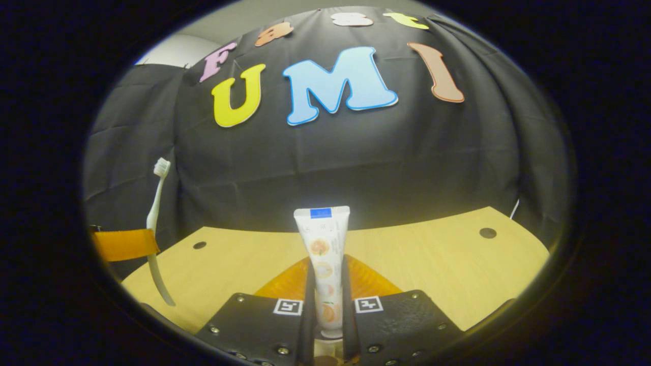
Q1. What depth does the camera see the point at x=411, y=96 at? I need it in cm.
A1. Around 36.3 cm.

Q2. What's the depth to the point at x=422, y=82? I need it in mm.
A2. That's 337 mm.

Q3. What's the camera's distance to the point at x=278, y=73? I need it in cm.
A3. The depth is 46.8 cm.

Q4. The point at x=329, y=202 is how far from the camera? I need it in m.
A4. The camera is 0.492 m from the point at x=329, y=202.

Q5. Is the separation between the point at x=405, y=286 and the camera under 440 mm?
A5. yes

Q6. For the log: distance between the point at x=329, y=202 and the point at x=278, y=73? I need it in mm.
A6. Around 585 mm.

